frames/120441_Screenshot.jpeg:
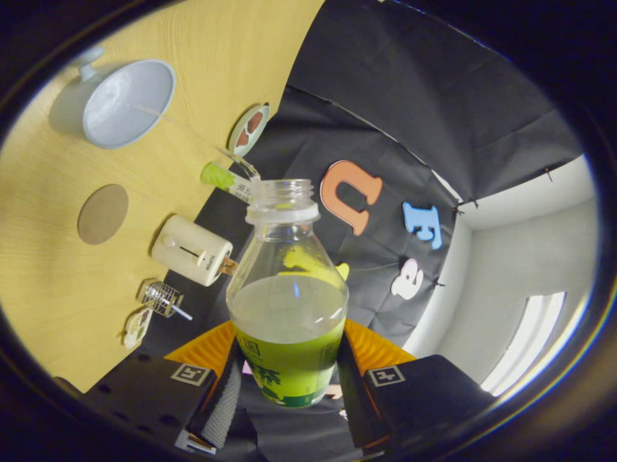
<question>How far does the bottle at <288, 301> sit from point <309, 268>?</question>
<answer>approx. 2.1 cm</answer>
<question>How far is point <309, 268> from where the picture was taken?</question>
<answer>approx. 9.9 cm</answer>
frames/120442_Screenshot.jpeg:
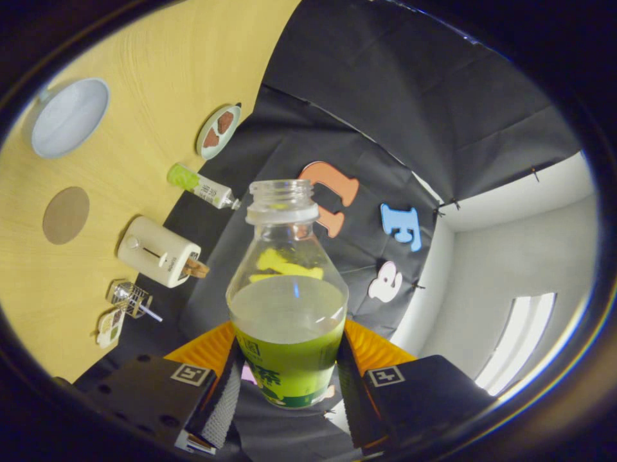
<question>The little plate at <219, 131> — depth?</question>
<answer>approx. 57.5 cm</answer>
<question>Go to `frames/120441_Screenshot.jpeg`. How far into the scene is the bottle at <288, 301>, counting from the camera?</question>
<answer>approx. 9.1 cm</answer>
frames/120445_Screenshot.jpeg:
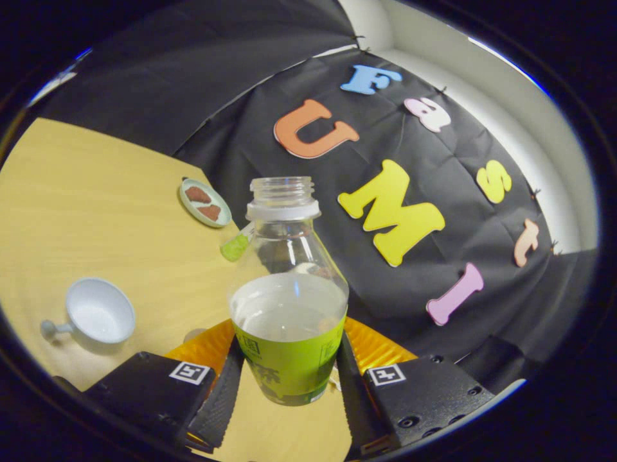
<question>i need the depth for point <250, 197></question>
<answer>approx. 76.9 cm</answer>
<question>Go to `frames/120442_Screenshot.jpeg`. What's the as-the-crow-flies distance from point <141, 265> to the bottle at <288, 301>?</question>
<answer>approx. 47.3 cm</answer>
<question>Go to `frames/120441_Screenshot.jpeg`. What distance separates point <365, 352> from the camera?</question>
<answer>approx. 9.1 cm</answer>
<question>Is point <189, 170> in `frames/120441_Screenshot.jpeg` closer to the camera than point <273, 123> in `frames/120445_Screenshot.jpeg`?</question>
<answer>yes</answer>
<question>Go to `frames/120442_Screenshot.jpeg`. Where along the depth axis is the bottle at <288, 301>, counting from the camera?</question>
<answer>approx. 9.1 cm</answer>
